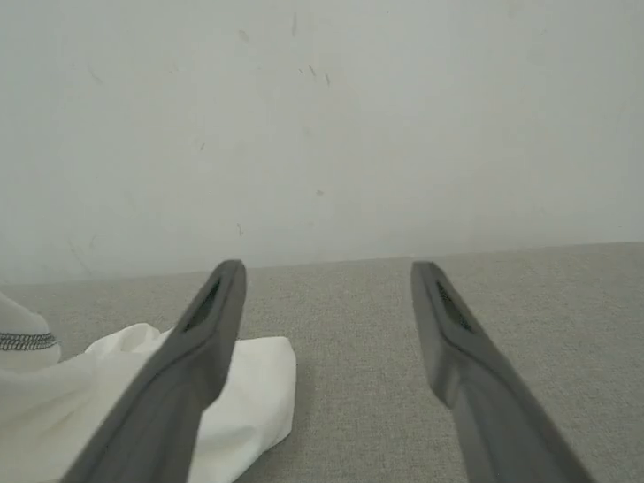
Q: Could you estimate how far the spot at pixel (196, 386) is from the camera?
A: 84 mm
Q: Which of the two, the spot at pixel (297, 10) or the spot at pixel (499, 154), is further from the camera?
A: the spot at pixel (499, 154)
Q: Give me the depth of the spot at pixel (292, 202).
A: 636 mm
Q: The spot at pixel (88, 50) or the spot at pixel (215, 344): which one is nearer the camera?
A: the spot at pixel (215, 344)
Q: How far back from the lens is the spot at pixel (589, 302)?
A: 395 mm
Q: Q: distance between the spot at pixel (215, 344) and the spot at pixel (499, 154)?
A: 591 mm
